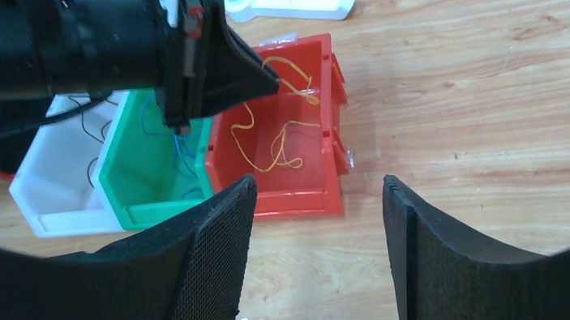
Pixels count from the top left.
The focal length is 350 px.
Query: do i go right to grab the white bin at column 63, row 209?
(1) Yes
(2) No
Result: 2
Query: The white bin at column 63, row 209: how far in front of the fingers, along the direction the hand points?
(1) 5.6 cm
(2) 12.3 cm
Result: 2
